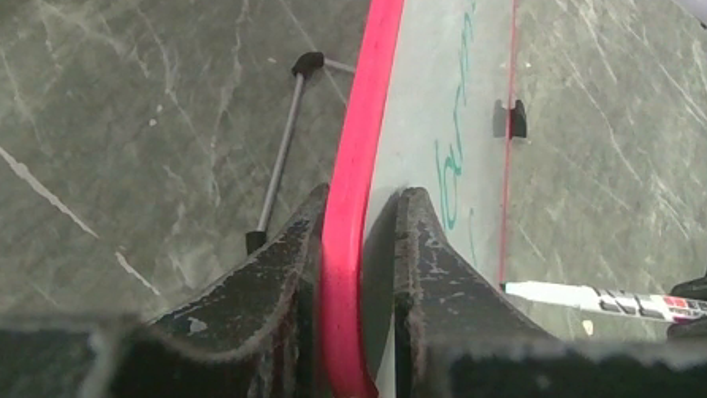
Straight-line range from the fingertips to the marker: 0.16 meters.
